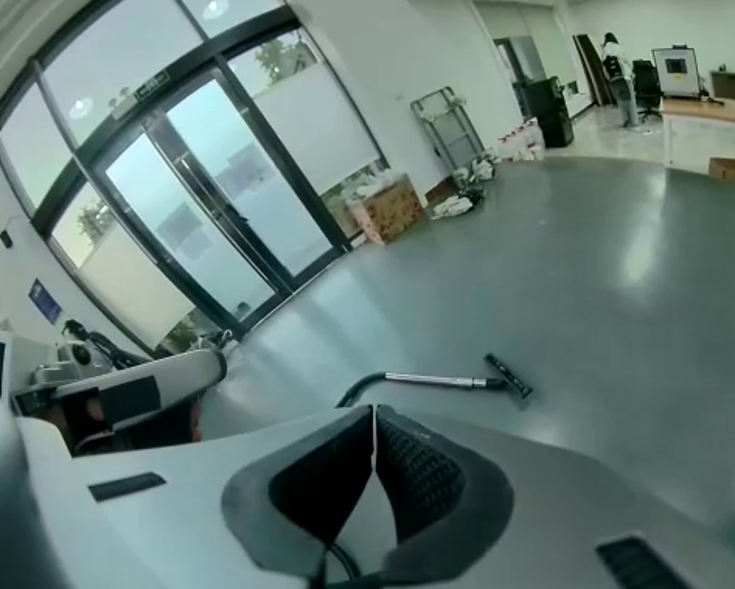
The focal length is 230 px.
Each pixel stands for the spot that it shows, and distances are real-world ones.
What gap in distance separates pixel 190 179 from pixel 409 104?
7.508ft

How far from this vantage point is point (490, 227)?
5.171ft

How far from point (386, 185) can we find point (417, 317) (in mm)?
1409

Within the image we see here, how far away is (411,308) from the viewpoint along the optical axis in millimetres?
1402

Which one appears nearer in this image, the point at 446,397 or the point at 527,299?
the point at 446,397

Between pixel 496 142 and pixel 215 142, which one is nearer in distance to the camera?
pixel 215 142

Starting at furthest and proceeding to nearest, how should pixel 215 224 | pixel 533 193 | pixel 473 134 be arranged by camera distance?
pixel 473 134 → pixel 215 224 → pixel 533 193

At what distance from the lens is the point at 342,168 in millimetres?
2318

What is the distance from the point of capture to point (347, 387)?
3.926ft

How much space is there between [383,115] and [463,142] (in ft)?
3.23

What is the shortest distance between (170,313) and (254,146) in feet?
6.20

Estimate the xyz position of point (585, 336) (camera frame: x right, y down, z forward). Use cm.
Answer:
(84.6, 16.6, 70.1)

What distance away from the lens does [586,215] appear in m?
1.11

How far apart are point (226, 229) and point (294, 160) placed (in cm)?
93.3

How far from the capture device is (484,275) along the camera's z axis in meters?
1.26

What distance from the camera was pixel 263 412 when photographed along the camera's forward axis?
137.5 cm

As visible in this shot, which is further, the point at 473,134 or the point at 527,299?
the point at 473,134

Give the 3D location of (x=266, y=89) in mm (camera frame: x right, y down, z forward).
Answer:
(-994, -1967, 1738)

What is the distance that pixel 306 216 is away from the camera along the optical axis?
7.677 ft

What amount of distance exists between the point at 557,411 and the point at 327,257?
93.77 inches

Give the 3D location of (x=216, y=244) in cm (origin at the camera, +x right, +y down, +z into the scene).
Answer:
(-148.4, -48.5, 207.3)

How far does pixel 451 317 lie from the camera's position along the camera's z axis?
1178 millimetres

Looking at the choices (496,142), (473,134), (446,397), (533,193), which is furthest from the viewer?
(496,142)
